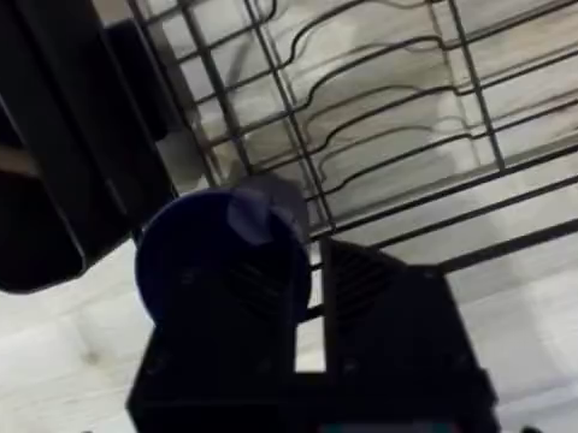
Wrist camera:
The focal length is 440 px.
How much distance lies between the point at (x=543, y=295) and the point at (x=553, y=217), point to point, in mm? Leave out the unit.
57
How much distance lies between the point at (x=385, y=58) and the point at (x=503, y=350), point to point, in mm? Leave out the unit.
223
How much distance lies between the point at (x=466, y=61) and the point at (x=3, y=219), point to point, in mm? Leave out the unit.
267
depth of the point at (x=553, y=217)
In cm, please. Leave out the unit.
28.8
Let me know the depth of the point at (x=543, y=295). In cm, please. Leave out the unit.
30.3
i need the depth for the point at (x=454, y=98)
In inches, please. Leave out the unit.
10.7
